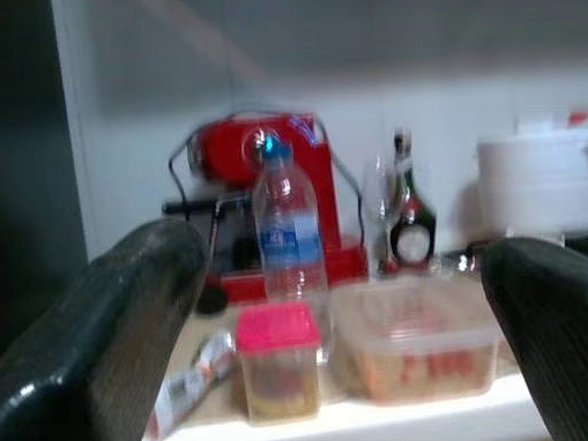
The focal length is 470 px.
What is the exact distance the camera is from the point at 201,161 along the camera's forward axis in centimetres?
71.2

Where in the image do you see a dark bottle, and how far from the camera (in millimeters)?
[406, 223], 808 millimeters

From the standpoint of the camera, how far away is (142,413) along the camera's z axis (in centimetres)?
7.6

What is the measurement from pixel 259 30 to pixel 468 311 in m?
0.642

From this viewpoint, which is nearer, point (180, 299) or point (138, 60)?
point (180, 299)

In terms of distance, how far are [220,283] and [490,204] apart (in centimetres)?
46.5

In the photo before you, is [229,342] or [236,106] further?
[236,106]

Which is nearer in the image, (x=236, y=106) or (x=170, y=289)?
(x=170, y=289)

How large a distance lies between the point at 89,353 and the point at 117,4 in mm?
916

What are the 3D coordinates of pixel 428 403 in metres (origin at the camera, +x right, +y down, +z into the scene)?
(0.107, 0.146, 0.374)

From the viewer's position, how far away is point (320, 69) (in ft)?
2.777

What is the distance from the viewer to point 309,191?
1.538 ft

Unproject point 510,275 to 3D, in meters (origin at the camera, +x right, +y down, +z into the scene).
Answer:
(0.041, 0.010, 0.088)

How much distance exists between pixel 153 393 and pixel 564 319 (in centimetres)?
6.7

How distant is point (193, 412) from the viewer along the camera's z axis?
39.0 centimetres

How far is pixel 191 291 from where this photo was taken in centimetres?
9.5

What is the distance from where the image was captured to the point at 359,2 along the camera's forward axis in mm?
843

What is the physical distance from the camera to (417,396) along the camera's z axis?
0.373 m
